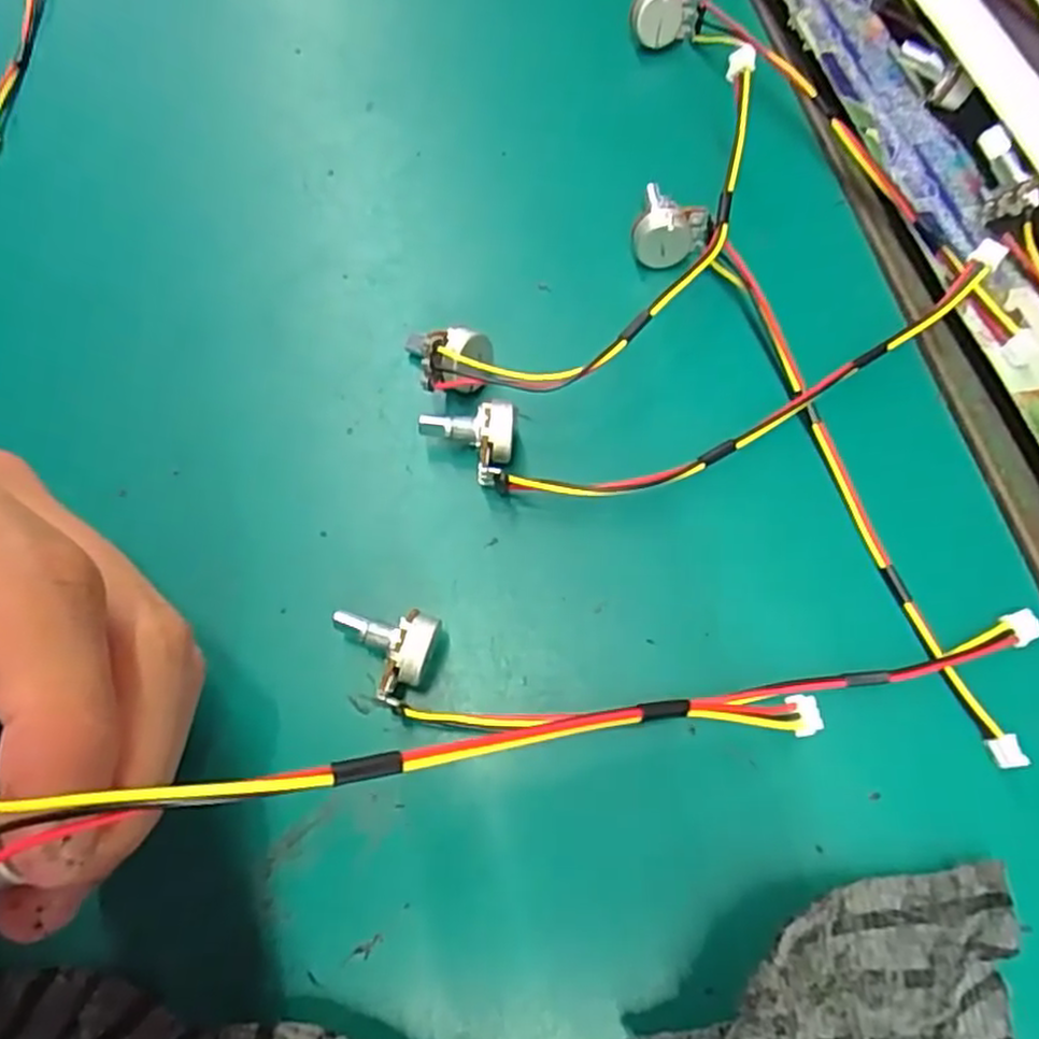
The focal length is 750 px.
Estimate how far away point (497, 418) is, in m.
0.189
